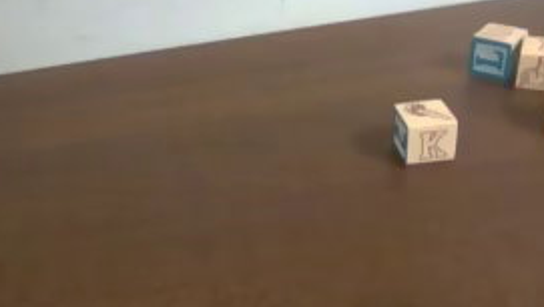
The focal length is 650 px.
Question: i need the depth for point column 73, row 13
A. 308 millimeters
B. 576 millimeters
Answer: B

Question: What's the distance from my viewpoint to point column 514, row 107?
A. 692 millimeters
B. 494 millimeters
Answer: B

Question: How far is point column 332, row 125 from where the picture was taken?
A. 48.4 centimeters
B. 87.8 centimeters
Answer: A

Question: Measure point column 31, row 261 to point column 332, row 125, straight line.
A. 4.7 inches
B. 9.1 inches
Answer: B

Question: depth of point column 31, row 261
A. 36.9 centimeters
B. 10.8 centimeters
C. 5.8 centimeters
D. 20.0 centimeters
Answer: A

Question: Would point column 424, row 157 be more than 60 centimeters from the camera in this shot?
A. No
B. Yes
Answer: A

